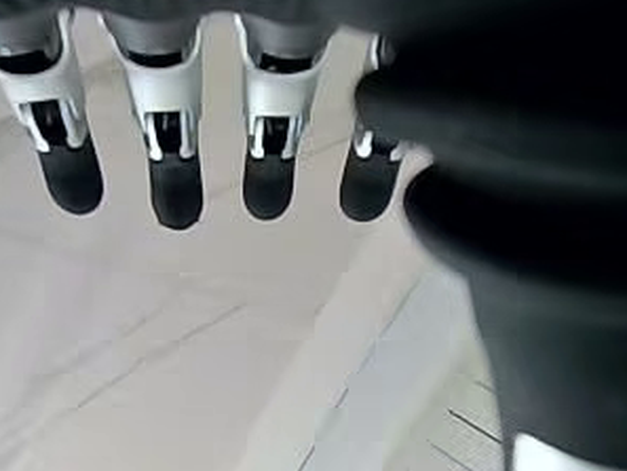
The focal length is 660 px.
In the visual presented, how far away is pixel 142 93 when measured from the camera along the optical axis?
16.1 centimetres

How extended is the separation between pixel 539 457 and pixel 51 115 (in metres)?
0.12

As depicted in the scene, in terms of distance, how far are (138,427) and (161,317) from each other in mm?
190

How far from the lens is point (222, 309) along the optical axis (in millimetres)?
970

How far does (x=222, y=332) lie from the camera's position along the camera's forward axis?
3.246 ft

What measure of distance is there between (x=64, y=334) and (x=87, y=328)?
0.03m

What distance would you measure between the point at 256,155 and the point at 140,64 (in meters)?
0.05

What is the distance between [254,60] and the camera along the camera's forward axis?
158 mm

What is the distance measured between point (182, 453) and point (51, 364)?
34.4 centimetres

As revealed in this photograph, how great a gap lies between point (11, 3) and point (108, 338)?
0.80 meters

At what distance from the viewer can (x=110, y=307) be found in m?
0.82

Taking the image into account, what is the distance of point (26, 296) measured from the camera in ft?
2.34

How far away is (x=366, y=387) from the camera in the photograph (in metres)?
1.35

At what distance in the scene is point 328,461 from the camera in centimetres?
132.7

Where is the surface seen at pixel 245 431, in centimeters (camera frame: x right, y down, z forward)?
(-12.3, 35.7, 114.7)

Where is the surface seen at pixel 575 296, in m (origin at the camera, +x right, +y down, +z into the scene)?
(0.022, 0.005, 0.056)

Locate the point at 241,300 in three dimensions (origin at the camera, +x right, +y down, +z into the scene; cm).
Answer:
(-11.1, 10.1, 99.3)

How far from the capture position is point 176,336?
0.93 m
